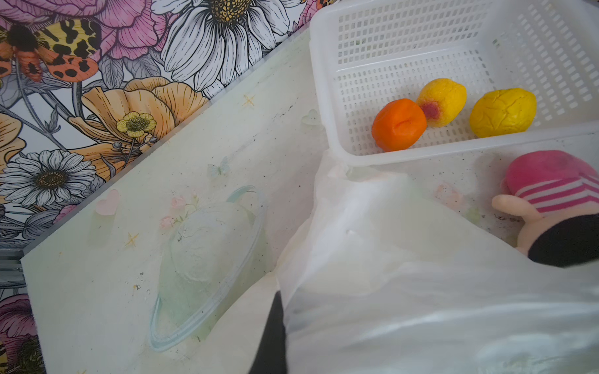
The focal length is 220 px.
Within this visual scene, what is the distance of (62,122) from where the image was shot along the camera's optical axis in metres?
0.329

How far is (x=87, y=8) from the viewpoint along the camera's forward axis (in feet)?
0.854

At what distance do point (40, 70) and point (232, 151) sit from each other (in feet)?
0.899

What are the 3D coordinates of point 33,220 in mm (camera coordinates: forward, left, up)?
(410, 523, -62)

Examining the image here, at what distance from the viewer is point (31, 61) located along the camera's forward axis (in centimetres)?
26.1

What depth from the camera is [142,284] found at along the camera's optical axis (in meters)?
0.369

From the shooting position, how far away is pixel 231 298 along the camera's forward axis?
350mm

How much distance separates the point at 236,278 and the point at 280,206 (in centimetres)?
12.8

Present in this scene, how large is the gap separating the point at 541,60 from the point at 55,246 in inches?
35.54

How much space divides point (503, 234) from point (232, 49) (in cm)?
54.3

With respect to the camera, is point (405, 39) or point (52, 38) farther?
point (405, 39)

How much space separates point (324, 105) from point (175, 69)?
28.9 centimetres

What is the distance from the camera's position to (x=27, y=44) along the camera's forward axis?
0.249 m

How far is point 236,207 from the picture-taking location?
388 mm

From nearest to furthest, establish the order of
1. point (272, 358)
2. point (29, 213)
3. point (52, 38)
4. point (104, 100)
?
point (272, 358) → point (52, 38) → point (104, 100) → point (29, 213)

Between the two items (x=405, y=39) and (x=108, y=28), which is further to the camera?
(x=405, y=39)

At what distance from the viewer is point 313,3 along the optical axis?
48.7 centimetres

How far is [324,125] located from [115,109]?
1.206ft

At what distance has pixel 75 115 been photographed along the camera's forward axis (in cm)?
33.5

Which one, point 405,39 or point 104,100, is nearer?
point 104,100

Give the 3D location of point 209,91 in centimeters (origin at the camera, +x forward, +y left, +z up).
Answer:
(46.8, 19.9, 19.5)

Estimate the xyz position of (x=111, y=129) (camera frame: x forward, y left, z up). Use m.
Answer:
(0.388, 0.347, 0.100)

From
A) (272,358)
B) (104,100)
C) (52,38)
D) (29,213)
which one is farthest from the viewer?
(29,213)
